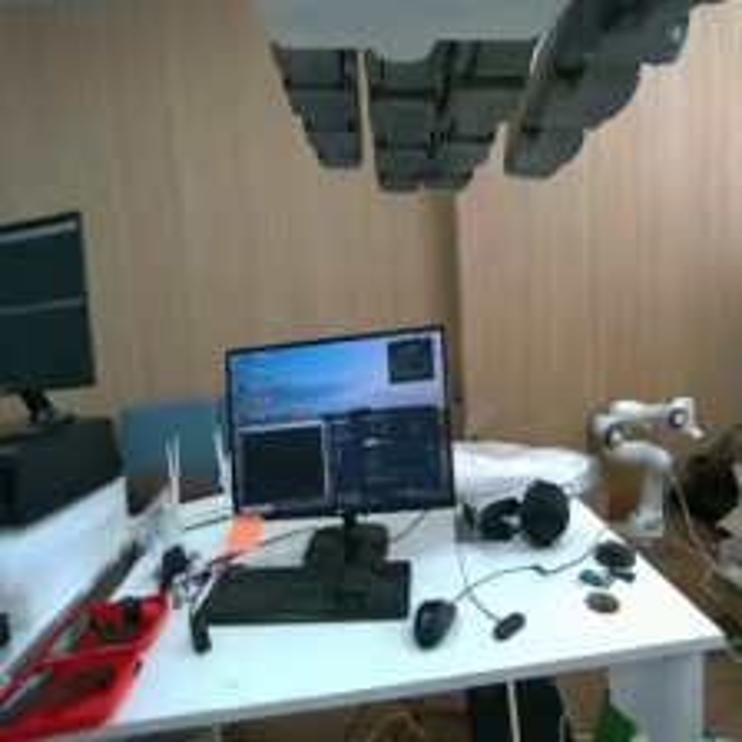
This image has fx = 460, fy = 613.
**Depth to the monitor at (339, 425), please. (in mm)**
Roughly 1101 mm

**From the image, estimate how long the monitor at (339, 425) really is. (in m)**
Roughly 0.538 m

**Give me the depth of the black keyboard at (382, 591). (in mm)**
Roughly 932 mm

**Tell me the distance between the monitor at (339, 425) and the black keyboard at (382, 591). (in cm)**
Roughly 31.2 cm

